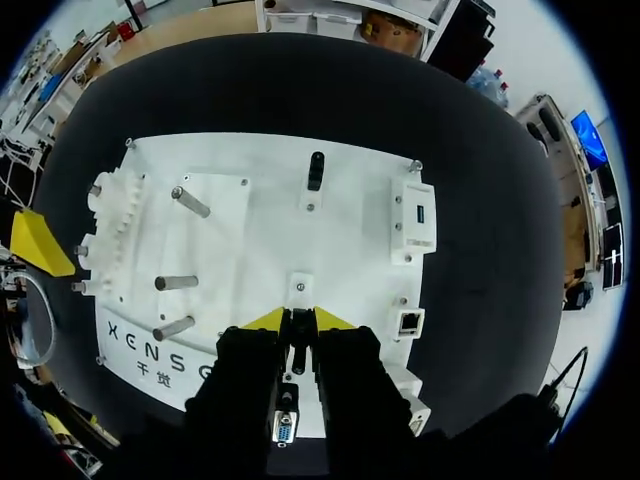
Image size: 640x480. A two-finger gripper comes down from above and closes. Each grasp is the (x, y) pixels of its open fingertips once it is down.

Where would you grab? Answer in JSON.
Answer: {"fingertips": [[375, 324], [427, 319]]}

